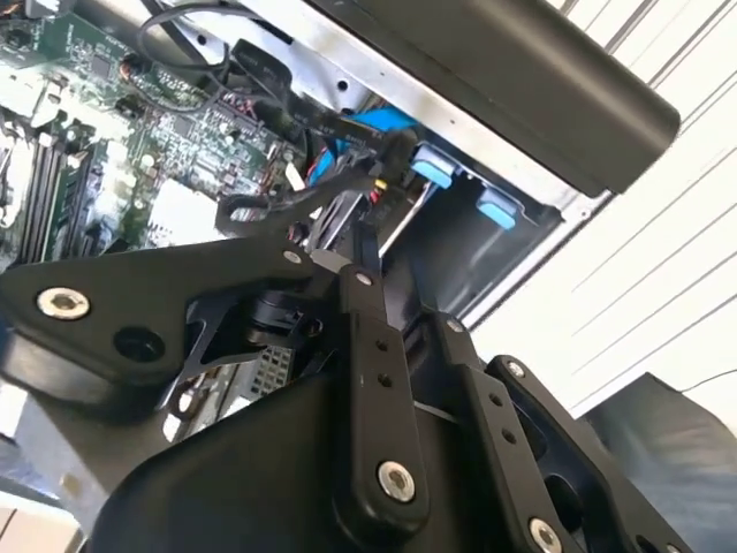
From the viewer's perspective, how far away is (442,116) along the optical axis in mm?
153

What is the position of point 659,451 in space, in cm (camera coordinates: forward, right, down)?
(64.8, 42.0, 25.4)

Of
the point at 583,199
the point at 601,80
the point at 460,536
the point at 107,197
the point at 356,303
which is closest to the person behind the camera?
the point at 460,536

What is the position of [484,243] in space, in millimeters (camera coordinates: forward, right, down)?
(230, 59, -16)

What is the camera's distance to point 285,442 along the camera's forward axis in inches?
2.82

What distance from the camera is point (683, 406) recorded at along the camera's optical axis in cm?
66.2

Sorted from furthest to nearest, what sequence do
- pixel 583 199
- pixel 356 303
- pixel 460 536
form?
pixel 583 199
pixel 356 303
pixel 460 536

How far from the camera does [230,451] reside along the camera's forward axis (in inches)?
2.60

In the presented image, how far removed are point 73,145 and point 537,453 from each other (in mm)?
359

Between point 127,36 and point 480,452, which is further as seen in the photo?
point 127,36

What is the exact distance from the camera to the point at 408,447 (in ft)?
0.236

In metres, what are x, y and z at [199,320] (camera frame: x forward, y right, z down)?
(0.090, -0.033, 0.009)

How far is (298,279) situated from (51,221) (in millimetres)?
330

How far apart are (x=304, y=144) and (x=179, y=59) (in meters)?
0.098

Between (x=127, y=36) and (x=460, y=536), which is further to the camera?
(x=127, y=36)

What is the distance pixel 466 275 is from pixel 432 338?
0.368ft

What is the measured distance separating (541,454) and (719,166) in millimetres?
319

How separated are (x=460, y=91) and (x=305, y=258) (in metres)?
0.079

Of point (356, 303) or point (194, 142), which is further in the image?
point (194, 142)

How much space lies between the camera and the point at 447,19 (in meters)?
0.136

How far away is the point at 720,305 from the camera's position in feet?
1.273

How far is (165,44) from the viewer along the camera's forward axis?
0.970 ft

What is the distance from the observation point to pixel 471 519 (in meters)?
0.073
